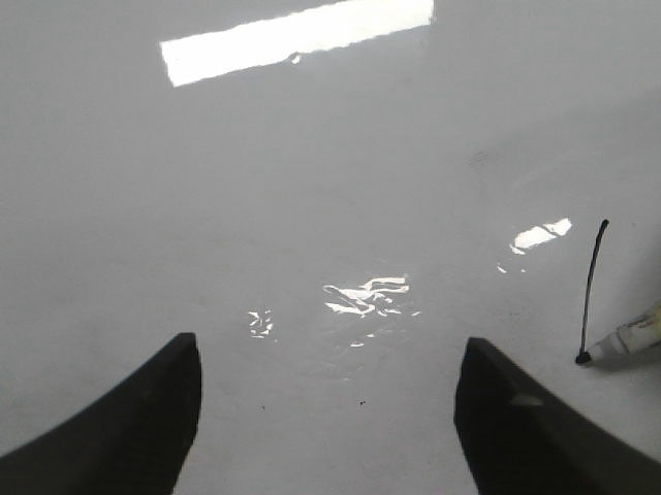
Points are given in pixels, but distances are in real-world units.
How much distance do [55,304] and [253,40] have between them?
0.492 ft

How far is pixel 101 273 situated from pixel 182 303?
0.036m

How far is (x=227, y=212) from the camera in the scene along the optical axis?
0.780ft

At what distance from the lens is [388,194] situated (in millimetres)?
257

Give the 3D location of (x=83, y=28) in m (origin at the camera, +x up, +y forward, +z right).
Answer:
(0.088, 0.229, -0.110)

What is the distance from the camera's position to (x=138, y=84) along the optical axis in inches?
9.18

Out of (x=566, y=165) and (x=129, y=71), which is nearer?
(x=129, y=71)

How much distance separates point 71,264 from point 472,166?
0.197 metres

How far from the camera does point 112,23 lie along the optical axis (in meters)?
0.232

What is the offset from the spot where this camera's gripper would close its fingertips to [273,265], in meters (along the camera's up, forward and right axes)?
(0.015, 0.124, -0.027)

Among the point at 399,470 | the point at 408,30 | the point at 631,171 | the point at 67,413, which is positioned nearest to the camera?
the point at 67,413

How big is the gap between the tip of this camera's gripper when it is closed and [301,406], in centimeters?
12.9

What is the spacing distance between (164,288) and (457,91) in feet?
0.585

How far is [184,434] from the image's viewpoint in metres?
0.103

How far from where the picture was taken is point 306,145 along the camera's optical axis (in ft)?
0.820

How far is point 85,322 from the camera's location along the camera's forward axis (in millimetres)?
219

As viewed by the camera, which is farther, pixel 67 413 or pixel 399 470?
pixel 399 470

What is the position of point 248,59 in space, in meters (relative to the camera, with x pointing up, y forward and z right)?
(0.082, 0.248, -0.040)

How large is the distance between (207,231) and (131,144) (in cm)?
5.1

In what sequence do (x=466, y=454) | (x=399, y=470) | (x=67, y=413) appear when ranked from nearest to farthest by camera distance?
(x=466, y=454), (x=67, y=413), (x=399, y=470)

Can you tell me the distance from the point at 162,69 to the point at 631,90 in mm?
259

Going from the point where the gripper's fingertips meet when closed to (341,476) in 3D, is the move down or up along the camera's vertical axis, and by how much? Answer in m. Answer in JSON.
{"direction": "down", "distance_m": 0.080}

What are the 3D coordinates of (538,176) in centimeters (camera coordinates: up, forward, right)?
(2.7, 27.6, 11.2)

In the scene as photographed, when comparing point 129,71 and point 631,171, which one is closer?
point 129,71

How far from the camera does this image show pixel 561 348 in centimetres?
26.4

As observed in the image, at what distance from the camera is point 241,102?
0.244 meters

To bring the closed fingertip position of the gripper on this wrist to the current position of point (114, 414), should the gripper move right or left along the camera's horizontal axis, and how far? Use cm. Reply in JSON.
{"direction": "left", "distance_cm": 3.2}
